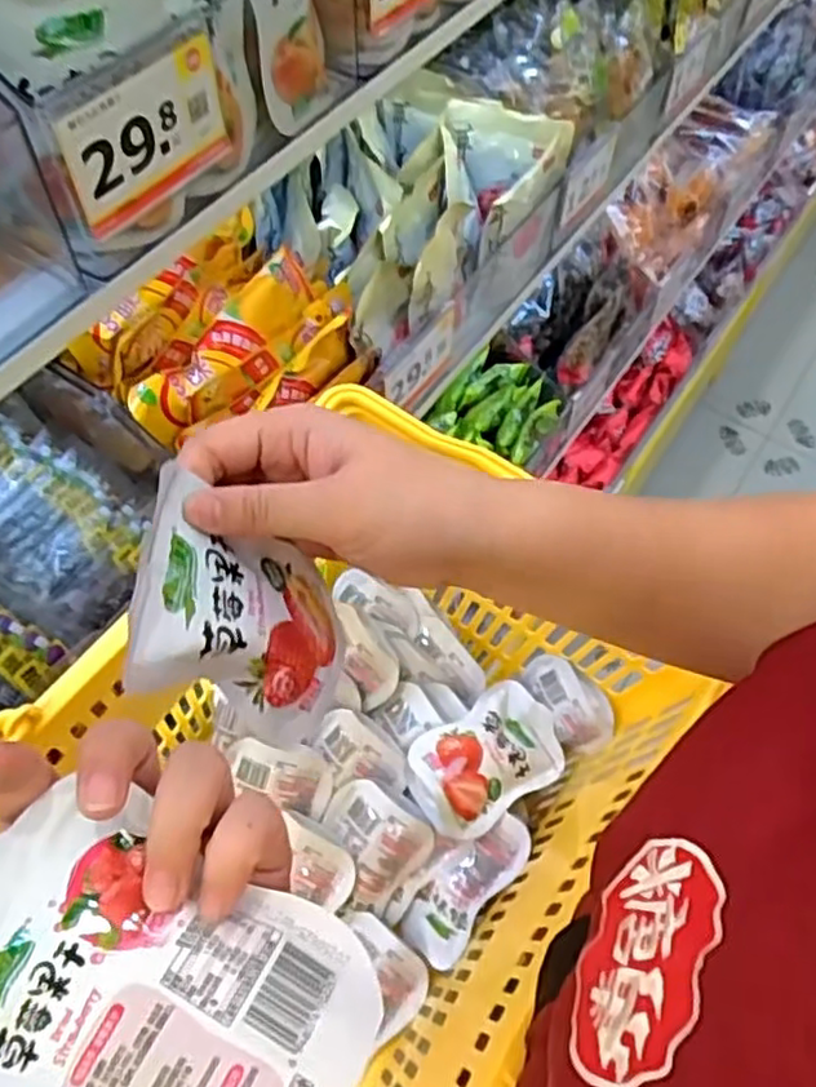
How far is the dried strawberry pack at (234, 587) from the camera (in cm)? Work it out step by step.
Edges: (136, 575), (343, 648)
Real span: about 8.7 cm
Span in the image = sqrt((343 - 136)^2 + (648 - 575)^2) = 219 px
Focal length: about 820 px
Distance from the camera = focal length * real span / span in the image = 820 * 8.7 / 219 = 32.6 cm
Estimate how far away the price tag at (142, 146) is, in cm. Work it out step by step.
Edges: (205, 28), (97, 240)
Real span: about 11.0 cm
Span in the image = sqrt((205 - 97)^2 + (240 - 28)^2) = 238 px
Distance from the camera = focal length * real span / span in the image = 820 * 11.0 / 238 = 37.9 cm
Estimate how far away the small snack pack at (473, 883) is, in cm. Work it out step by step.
Edges: (517, 817), (419, 954)
Real span: about 12.1 cm
Span in the image = sqrt((517 - 419)^2 + (954 - 817)^2) = 168 px
Distance from the camera = focal length * real span / span in the image = 820 * 12.1 / 168 = 59.1 cm
